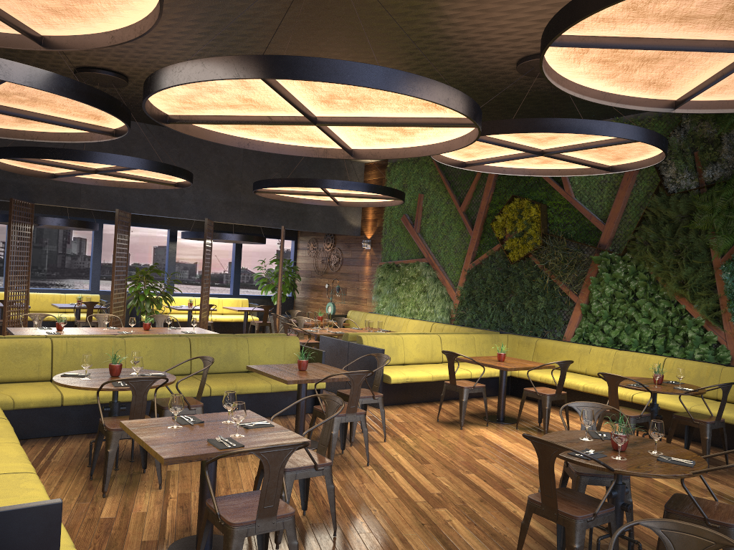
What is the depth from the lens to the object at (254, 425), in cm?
417.9
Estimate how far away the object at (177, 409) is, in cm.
401.9
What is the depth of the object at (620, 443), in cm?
392.4
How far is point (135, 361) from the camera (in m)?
5.761
